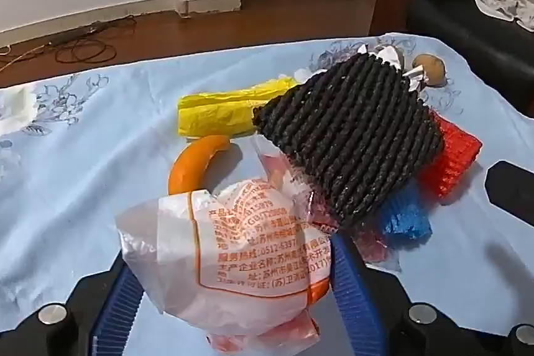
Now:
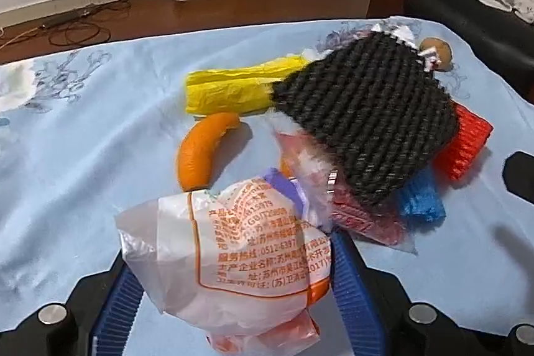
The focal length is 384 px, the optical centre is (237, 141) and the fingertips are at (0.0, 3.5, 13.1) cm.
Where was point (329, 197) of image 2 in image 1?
[310, 217]
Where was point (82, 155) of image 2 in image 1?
[81, 176]
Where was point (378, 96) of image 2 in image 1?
[358, 118]
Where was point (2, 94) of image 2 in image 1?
[5, 116]
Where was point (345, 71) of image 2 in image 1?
[327, 95]
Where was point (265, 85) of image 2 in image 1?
[252, 109]
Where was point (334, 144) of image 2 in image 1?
[312, 167]
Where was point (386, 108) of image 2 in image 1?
[366, 130]
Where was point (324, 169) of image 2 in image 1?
[304, 190]
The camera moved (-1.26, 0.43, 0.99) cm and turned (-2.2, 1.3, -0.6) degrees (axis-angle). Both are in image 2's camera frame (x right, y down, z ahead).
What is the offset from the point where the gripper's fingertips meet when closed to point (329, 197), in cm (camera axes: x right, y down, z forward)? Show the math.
Same point in image 1: (310, 217)
Lens distortion: small
Without the rotation = (310, 217) rotated by (2.2, -1.3, 0.6) degrees = (300, 202)
Shift in x = 300 - 329 = -29 px
Pixels from centre = 300 - 237 = 63 px
Depth = (focal length * move right - pixels from centre * move ahead) / shift = (384 * (-1.26) - 63 * 0.99) / (-29) = (-483.84 - 62.37) / (-29) = -546.21 / (-29) = 18.8 cm
Right of the camera: about 4.6 cm
Down from the camera: about 2.9 cm
Offset = (right, down, depth) - fingertips = (4.6, 2.9, 18.8) - (0.0, 3.5, 13.1) = (4.6, -0.6, 5.7) cm
Is that point where the fingertips would close? no
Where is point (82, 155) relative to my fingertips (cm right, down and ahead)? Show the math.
Same point in image 1: (81, 176)
Lens distortion: too large to triangulate
Depth by eye: about 23.0 cm
Right of the camera: about -9.9 cm
Down from the camera: about 0.9 cm
Offset = (right, down, depth) - fingertips = (-9.9, 0.9, 23.0) - (0.0, 3.5, 13.1) = (-9.9, -2.6, 9.9) cm
Is that point where the fingertips would close? no
